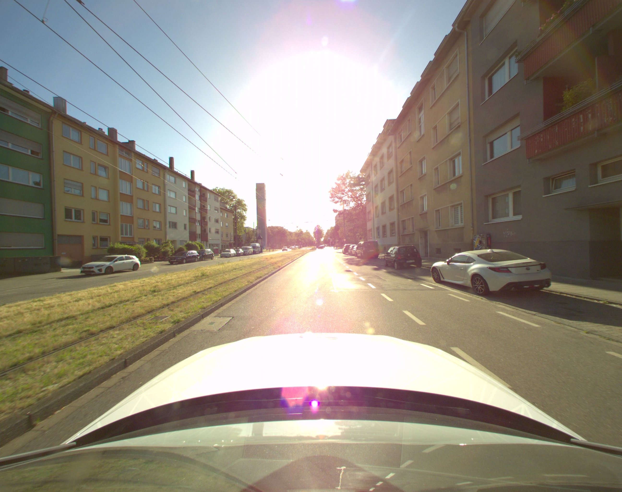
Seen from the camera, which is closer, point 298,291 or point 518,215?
point 298,291

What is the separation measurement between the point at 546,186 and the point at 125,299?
49.6ft

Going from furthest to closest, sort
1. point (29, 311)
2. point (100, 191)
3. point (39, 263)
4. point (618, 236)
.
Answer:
point (100, 191)
point (39, 263)
point (618, 236)
point (29, 311)

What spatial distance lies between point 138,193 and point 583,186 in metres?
43.7

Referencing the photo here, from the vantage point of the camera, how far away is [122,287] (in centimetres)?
878

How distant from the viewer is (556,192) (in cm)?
892

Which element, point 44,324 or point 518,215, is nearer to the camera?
point 44,324

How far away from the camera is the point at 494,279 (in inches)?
259

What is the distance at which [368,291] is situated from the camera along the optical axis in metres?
7.90

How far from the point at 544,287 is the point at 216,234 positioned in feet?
202

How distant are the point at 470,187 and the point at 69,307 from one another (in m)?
18.0

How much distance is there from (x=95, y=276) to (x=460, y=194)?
26.4 metres

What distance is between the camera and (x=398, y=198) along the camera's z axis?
25.8 metres

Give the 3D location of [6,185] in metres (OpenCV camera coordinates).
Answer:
(-25.87, -4.88, 19.49)

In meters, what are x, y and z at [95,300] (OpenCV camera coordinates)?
(-6.17, 1.55, 6.53)

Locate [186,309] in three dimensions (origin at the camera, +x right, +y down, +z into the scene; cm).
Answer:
(-301, 148, 541)

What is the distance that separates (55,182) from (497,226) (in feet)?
122

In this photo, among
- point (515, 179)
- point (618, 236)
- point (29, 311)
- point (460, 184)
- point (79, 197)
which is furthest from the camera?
point (79, 197)

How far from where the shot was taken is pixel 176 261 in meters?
28.1

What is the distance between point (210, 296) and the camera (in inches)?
267

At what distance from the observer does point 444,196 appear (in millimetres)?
16514

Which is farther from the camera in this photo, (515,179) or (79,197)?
(79,197)

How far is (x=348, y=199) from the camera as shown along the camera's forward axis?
5508 cm
